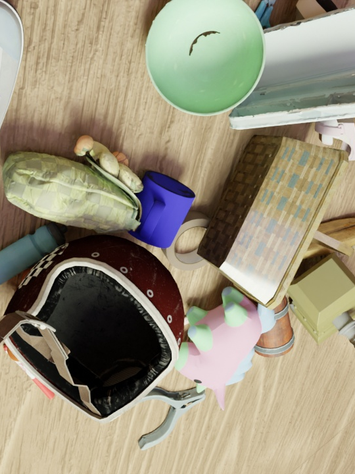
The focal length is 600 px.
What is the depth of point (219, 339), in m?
0.97
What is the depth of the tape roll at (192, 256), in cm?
95.5
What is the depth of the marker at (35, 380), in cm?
97.0
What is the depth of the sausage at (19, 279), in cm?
89.3
